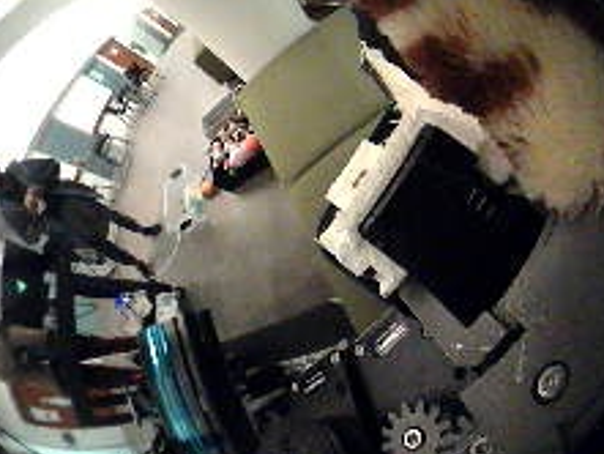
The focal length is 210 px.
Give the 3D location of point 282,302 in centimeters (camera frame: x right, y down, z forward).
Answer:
(-9.1, 37.5, 99.3)

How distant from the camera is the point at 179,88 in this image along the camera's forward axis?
2623 millimetres

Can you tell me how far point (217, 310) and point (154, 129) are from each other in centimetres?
322.8

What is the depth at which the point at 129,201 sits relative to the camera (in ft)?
8.089

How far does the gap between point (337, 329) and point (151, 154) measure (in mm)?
3222

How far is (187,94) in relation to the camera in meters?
2.336

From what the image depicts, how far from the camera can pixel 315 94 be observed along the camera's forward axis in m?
0.550

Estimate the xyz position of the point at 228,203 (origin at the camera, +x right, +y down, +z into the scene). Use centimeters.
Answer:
(-49.7, -15.2, 132.3)

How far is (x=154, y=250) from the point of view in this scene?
5.634ft

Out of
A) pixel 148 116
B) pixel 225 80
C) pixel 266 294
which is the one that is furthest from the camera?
pixel 148 116

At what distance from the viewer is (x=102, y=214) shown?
1.277m

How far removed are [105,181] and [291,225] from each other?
449.9 centimetres

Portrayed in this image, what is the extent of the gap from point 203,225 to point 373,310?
134.5cm

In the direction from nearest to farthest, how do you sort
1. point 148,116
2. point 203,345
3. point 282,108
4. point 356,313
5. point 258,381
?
point 203,345 < point 356,313 < point 258,381 < point 282,108 < point 148,116

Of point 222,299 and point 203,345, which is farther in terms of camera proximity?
point 222,299

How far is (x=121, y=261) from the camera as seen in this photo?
1472 mm

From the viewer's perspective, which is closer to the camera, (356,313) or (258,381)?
(356,313)

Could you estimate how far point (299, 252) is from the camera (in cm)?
100.7

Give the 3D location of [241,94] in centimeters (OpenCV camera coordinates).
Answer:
(-25.5, -56.8, 74.7)

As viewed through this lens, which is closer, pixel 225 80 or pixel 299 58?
pixel 299 58

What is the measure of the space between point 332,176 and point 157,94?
5249 millimetres

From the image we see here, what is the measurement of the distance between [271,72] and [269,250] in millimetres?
856

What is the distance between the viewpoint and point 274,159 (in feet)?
1.919
